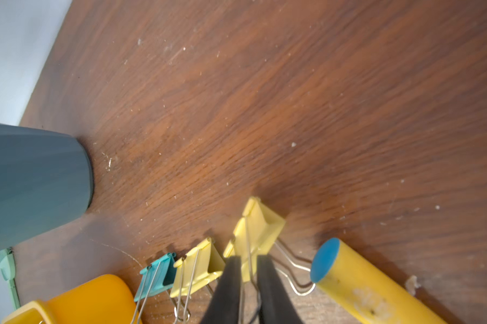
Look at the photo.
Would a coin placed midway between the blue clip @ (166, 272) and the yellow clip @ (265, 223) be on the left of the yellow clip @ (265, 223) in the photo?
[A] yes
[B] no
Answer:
A
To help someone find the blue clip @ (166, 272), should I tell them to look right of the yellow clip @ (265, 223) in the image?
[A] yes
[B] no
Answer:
B
